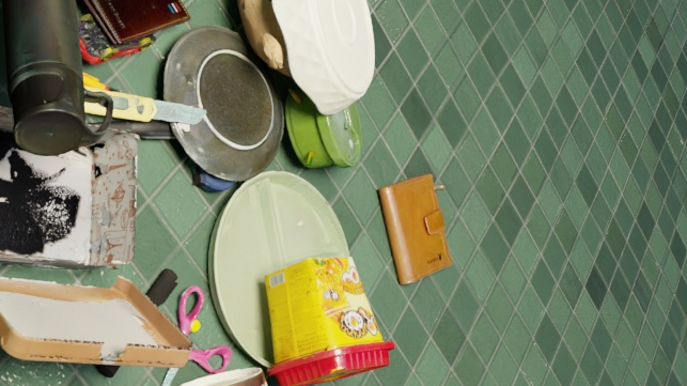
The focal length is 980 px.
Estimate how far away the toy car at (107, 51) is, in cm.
100.8
